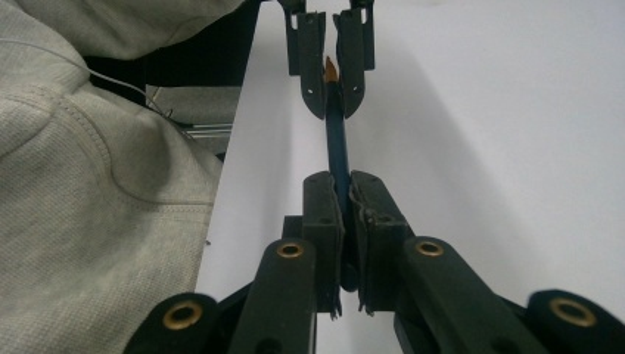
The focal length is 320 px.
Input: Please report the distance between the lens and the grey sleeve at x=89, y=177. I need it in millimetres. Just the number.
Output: 174
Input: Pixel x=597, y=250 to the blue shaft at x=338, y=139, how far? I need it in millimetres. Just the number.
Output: 150
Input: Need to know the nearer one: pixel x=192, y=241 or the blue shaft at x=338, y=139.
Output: blue shaft at x=338, y=139
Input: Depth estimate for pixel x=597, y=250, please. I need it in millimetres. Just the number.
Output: 157
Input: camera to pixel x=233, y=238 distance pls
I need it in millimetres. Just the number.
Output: 169
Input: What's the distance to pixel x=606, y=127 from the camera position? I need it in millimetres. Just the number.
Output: 226
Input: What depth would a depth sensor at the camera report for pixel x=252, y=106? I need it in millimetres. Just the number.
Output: 258
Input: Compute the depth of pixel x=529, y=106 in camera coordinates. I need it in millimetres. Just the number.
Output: 247
